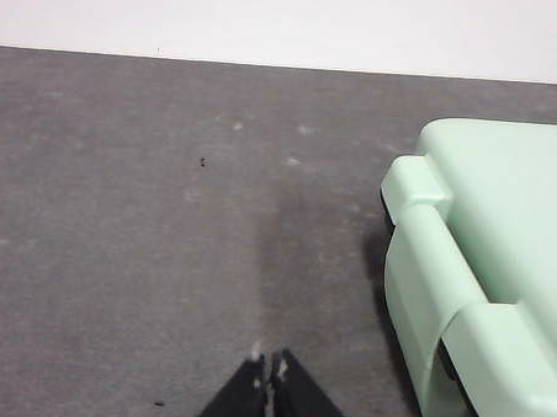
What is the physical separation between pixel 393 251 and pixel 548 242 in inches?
3.19

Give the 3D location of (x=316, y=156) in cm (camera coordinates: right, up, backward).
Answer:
(3.3, 4.5, -48.8)

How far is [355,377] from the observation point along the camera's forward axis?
27.4 centimetres

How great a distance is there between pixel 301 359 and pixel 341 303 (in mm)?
52

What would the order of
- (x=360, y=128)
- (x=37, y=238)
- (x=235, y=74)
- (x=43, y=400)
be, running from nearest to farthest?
1. (x=43, y=400)
2. (x=37, y=238)
3. (x=360, y=128)
4. (x=235, y=74)

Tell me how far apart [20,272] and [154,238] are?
8.2cm

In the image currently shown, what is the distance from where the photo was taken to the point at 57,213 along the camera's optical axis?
376mm

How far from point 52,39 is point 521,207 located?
580 mm

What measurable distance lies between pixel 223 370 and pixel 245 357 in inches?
0.56

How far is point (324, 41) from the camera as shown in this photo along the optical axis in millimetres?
681

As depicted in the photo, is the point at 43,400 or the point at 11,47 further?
the point at 11,47

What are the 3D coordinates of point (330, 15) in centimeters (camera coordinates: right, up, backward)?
(6.1, 22.5, -66.6)

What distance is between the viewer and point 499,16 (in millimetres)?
680

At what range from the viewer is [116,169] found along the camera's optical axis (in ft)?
1.43

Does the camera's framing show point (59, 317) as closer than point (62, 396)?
No

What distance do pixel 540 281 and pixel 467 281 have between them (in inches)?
1.12

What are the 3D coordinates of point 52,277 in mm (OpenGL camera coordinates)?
(-130, -40, -319)

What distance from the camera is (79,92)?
568mm

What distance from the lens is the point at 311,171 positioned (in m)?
0.46

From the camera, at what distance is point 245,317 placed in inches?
11.98

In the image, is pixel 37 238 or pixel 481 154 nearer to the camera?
pixel 481 154

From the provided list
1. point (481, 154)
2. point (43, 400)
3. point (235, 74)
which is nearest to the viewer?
point (43, 400)

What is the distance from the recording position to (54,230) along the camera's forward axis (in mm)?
359
